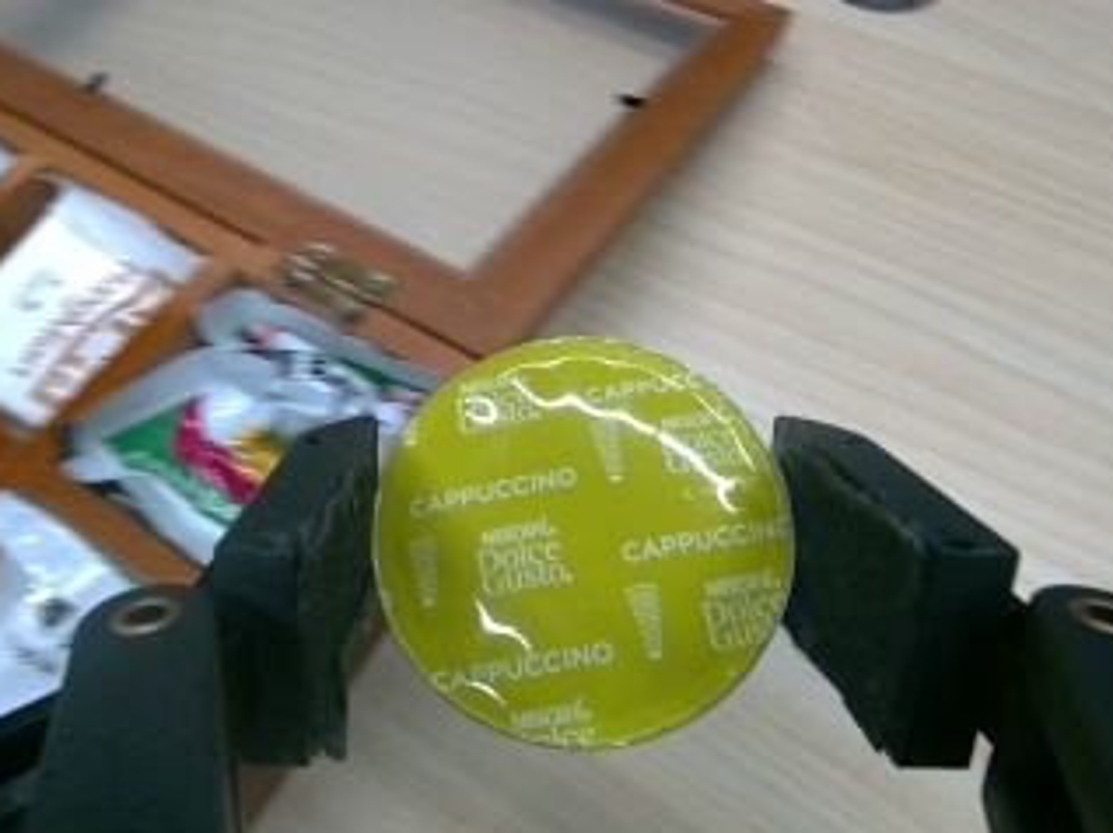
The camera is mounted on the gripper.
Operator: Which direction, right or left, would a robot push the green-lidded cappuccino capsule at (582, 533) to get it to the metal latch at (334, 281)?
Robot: Left.
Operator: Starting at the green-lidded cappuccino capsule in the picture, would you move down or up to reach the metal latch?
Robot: Up.
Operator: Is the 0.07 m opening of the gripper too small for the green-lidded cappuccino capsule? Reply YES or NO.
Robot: NO.
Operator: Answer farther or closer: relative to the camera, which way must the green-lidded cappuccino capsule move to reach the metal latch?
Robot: Farther.
